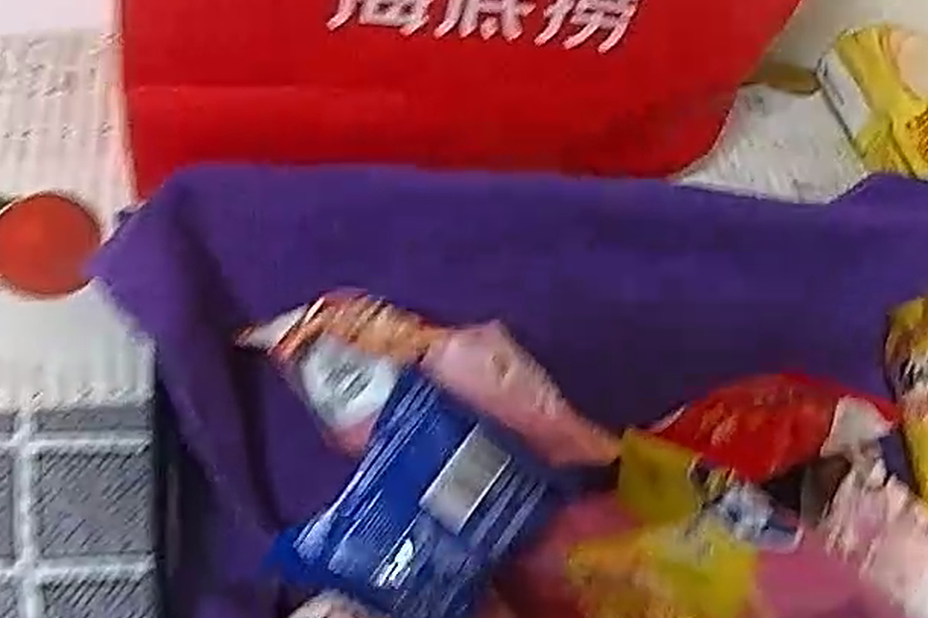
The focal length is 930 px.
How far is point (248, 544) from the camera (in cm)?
23.7
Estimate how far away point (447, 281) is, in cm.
30.1
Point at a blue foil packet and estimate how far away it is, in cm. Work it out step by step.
Position in the image: (445, 494)
Edge pixels: (358, 602), (489, 424)
Apparent span = sqrt((489 - 358)^2 + (602 - 424)^2) = 221 px
Real span ≈ 5.5 cm
Depth = focal length * real span / apparent span = 930 * 5.5 / 221 = 23.1 cm
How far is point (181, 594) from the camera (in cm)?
21.4
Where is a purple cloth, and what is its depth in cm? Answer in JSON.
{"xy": [649, 295], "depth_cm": 33.1}
